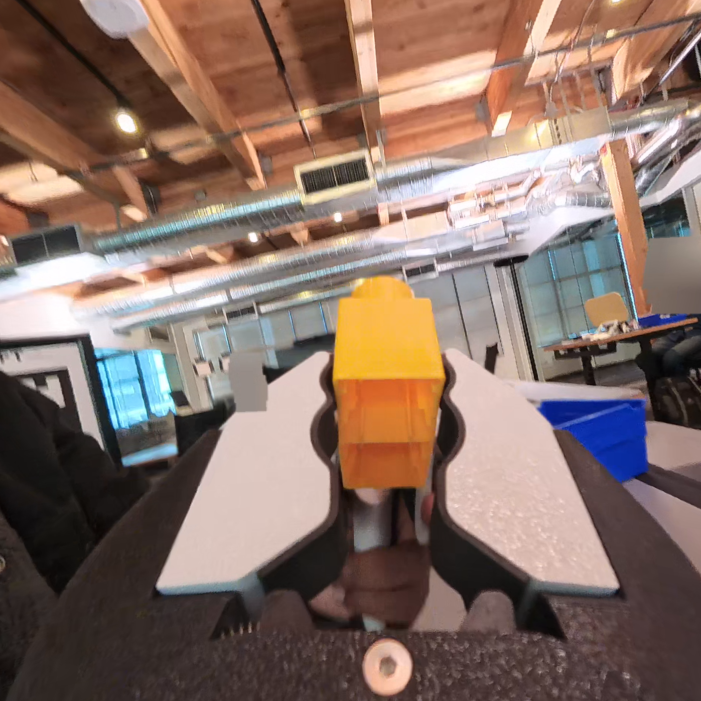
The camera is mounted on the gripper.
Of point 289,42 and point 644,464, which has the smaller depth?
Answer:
Point 644,464 sits closer.
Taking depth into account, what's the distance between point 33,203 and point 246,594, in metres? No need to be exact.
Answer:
Estimated: 5.5 m.
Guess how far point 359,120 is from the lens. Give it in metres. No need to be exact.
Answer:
Point 359,120 sits about 4.2 m away.
